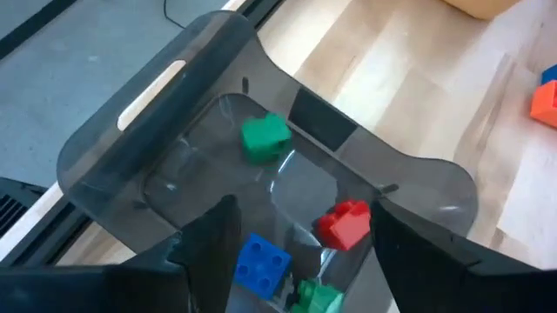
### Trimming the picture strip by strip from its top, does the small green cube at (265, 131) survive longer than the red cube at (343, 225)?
no

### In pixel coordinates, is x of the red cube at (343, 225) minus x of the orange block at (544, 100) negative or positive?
negative

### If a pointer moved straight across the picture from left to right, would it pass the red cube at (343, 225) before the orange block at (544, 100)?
yes

